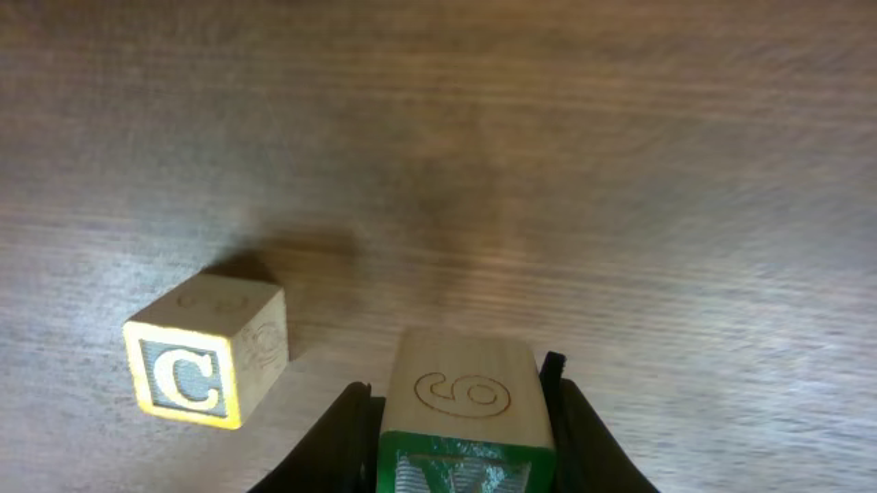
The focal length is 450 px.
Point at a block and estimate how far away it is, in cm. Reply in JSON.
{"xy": [206, 337], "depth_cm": 10.9}
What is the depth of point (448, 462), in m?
0.077
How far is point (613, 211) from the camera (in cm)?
11.4
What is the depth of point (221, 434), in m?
0.163
